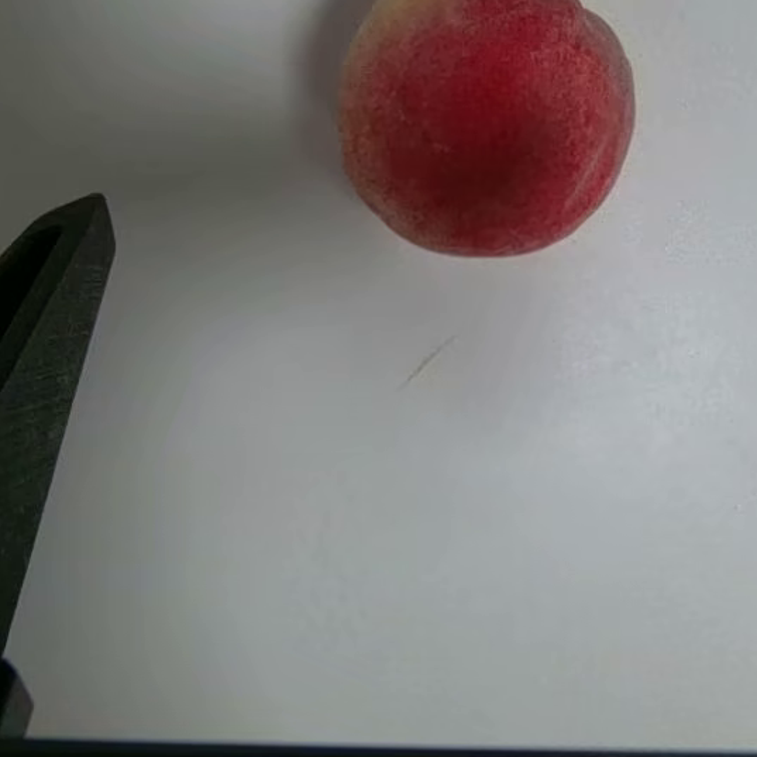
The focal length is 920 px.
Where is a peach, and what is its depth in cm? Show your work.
Position in the image: (488, 85)
Opposite edges: (339, 102), (633, 102)
Size in the image = 633 − 339 = 294 px
Actual size ≈ 6.7 cm
Distance from the camera = focal length × actual size / size in the image = 920 × 6.7 / 294 = 21.0 cm
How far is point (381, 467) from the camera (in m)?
0.274
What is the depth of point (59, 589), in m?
0.275
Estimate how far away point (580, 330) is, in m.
0.273
